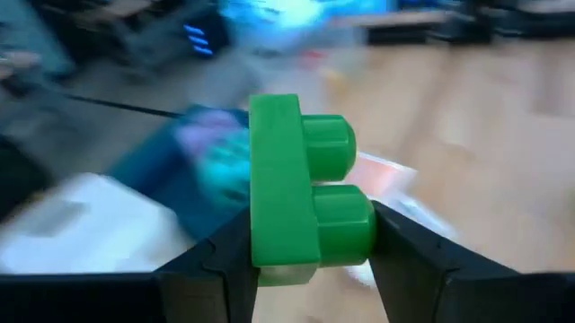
distance pixel (36, 225) to the brick located at (301, 194): 41.3 cm.
distance pixel (70, 151) to pixel (96, 74): 183.7 cm.
distance pixel (26, 203) to pixel (332, 201): 302.5 cm.
distance pixel (524, 175) to pixel (430, 155): 9.6 cm.
